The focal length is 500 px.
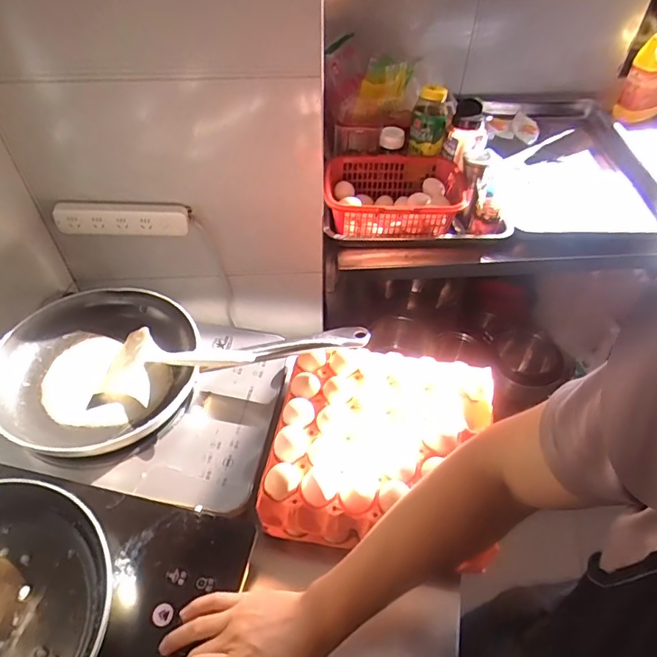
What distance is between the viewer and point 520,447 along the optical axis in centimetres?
39.7

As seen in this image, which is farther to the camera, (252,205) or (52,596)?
(252,205)

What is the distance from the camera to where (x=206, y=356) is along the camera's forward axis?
0.681 metres

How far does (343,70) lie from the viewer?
3.862ft

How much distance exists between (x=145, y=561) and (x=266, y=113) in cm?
73.0

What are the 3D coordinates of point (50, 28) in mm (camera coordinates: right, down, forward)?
(-553, -597, 990)

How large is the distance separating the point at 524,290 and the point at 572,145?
1.458 ft

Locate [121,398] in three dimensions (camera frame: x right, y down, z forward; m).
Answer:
(-0.296, 0.101, 0.714)

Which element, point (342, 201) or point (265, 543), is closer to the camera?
point (265, 543)

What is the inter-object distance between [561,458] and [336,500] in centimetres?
34.1

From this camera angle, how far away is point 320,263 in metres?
1.057

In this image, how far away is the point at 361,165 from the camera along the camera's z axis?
42.57 inches

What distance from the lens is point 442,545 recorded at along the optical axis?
16.82 inches

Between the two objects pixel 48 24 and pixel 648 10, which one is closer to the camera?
pixel 48 24

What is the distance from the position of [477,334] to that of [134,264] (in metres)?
1.138

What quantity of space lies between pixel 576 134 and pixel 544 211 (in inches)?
9.61

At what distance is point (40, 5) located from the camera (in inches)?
36.86

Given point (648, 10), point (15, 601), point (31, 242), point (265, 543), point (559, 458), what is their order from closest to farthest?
point (559, 458), point (15, 601), point (265, 543), point (31, 242), point (648, 10)

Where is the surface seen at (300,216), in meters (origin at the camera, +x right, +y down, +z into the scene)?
(-0.055, -0.222, 0.988)

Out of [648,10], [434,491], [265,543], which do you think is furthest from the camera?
[648,10]

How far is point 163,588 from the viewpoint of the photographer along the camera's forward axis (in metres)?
0.541

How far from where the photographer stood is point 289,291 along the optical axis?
1104 millimetres

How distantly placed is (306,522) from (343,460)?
9.0 cm
